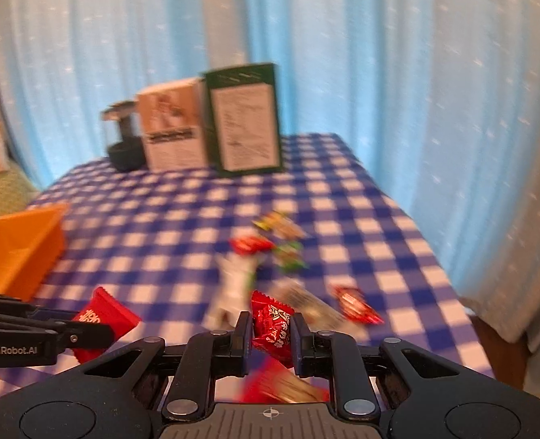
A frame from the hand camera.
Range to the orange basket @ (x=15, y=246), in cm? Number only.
42.5
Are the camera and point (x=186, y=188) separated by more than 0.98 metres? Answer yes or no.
no
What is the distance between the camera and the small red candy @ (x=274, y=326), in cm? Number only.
12.8
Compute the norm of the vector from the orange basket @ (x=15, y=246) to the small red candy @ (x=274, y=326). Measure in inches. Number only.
22.5
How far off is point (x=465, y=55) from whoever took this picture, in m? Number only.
0.562
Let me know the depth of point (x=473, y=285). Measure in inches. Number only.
38.8
